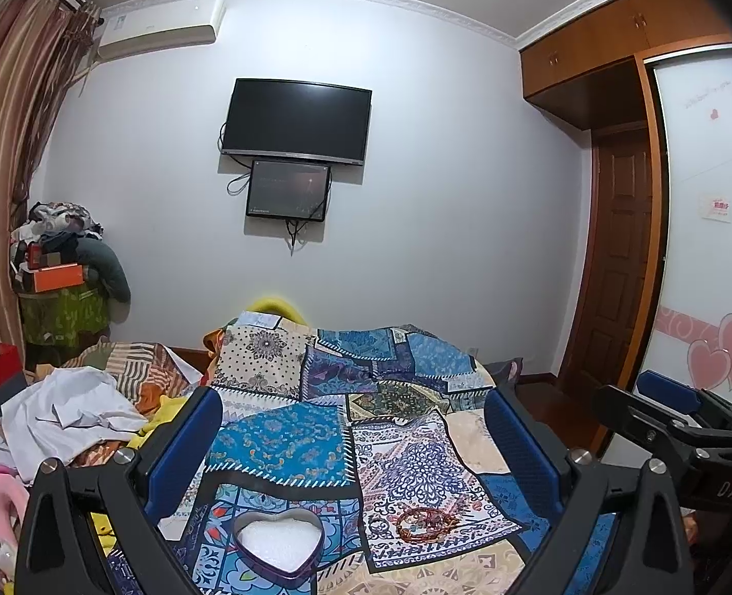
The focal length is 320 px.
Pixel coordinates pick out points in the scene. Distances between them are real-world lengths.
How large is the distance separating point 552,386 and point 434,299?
130.5cm

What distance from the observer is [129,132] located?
4.044ft

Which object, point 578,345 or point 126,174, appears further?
point 578,345

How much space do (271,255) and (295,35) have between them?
4.360 feet

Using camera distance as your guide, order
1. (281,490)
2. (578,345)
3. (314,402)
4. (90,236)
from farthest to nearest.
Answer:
1. (578,345)
2. (90,236)
3. (314,402)
4. (281,490)

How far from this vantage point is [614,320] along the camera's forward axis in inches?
62.78

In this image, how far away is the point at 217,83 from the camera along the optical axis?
4.249ft

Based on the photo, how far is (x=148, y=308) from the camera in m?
1.474

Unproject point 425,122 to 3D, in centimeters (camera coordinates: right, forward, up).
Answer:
(35.1, 158.5, 100.2)

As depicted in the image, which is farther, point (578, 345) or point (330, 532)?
point (578, 345)

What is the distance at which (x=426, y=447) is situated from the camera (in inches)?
16.71

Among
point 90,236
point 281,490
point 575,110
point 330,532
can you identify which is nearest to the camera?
point 330,532

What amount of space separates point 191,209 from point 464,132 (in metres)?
1.613

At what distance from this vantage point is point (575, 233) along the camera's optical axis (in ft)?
6.435

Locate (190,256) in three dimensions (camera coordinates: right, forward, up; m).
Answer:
(-0.931, 1.480, 0.224)

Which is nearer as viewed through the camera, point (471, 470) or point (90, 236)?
point (471, 470)

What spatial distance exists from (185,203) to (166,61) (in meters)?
0.959

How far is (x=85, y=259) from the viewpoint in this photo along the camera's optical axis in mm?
1068

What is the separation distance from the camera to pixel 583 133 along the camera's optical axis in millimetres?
1801

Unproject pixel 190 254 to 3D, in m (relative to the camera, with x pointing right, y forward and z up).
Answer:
(-0.930, 1.478, 0.234)

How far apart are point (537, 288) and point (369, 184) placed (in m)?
1.350

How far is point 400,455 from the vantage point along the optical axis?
17.00 inches

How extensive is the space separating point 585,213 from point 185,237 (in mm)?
2683
